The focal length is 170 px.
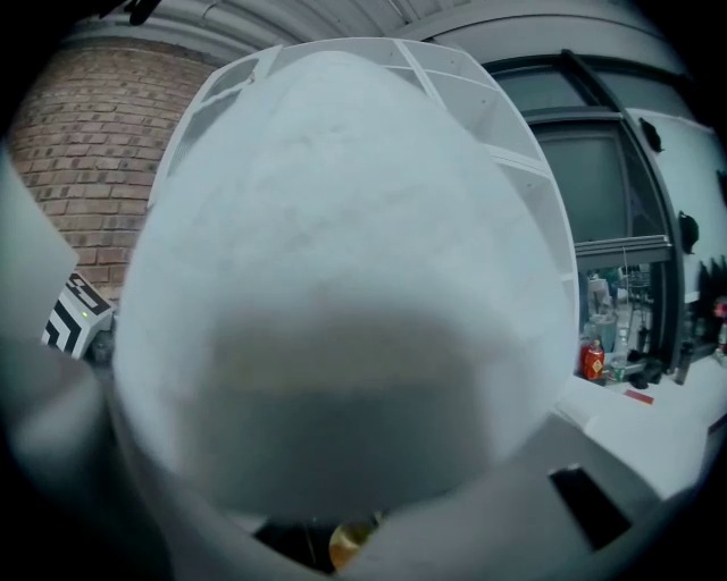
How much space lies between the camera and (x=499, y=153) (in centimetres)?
23.6
